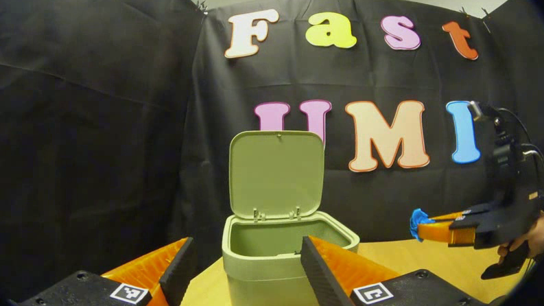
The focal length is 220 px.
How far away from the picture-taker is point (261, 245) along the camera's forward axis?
1.398ft

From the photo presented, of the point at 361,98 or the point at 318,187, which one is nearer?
the point at 318,187

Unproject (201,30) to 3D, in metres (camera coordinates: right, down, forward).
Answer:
(-0.351, -0.714, 0.906)

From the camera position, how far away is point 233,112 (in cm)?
89.2

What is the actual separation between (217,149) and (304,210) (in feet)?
1.941

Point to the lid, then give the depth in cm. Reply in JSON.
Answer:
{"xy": [276, 173], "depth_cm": 40.6}

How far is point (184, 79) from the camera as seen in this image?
32.74 inches

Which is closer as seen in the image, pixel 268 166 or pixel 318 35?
pixel 268 166

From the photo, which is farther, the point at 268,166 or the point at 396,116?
the point at 396,116

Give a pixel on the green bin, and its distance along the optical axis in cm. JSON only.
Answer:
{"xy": [280, 276], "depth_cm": 24.8}

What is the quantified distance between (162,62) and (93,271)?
83.9 cm

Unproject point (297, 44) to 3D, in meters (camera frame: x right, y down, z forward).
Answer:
(0.118, -0.515, 0.811)

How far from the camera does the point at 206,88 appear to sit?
3.027ft

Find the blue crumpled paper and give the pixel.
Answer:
(418, 221)

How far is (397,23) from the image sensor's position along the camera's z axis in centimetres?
68.7

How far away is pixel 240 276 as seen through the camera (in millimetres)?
243

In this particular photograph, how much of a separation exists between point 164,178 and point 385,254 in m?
0.867

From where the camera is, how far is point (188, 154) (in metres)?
0.898

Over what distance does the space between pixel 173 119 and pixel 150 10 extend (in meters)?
0.500

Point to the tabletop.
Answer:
(444, 259)

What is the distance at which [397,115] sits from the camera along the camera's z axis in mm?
713
